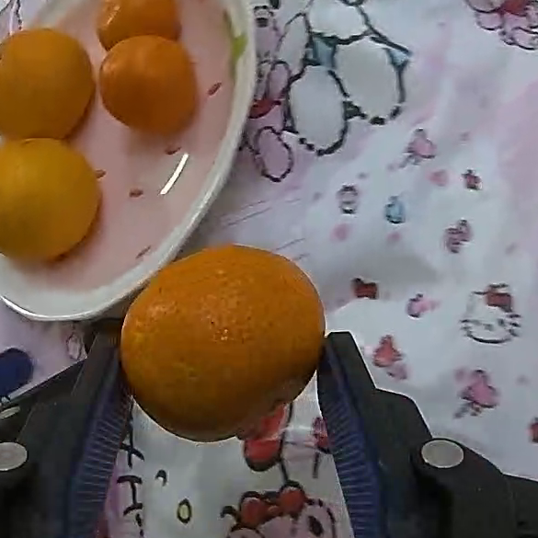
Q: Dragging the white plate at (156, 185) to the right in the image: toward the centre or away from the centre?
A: toward the centre
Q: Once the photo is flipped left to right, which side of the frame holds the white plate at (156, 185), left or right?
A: right
